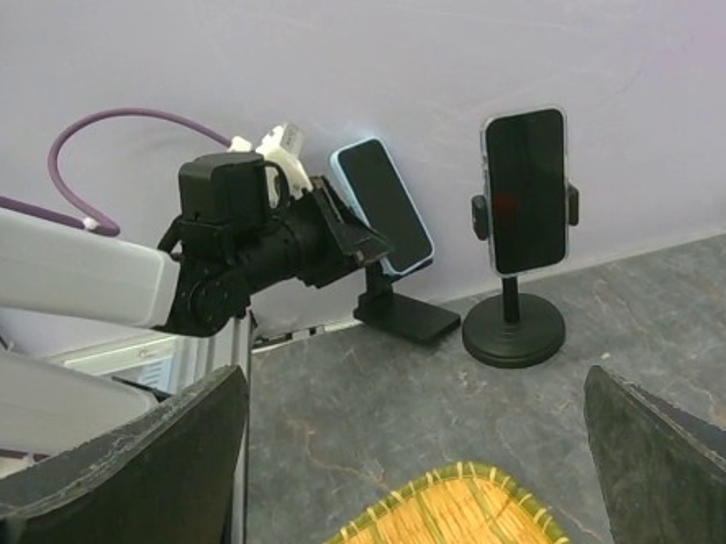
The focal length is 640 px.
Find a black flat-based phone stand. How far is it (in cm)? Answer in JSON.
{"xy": [407, 318], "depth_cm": 73.0}
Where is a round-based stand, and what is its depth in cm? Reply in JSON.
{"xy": [513, 340], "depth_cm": 67.9}
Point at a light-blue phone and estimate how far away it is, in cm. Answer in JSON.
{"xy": [385, 204], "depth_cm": 70.6}
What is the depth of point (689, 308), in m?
0.701
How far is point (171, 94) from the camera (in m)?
0.650
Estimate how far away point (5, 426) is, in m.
0.374
